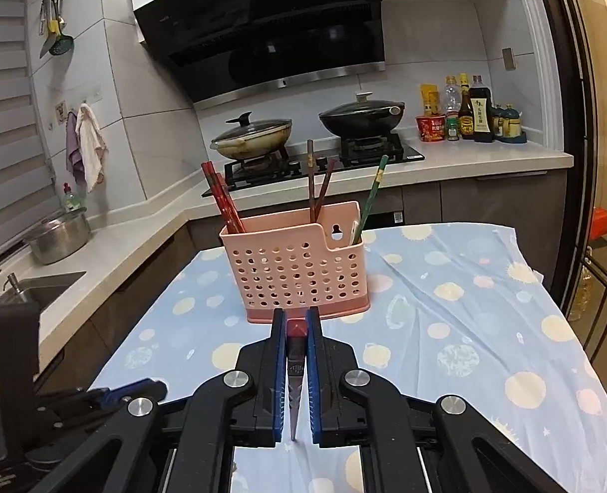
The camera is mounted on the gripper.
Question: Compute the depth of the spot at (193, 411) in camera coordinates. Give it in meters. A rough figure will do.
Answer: 0.06m

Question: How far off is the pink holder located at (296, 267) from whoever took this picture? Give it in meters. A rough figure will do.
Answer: 0.41m

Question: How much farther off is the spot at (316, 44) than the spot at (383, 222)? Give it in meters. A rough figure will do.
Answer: 0.15m

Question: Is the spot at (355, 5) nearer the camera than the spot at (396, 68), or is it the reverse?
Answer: the spot at (355, 5)

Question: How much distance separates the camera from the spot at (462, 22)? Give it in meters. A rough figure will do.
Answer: 1.02m

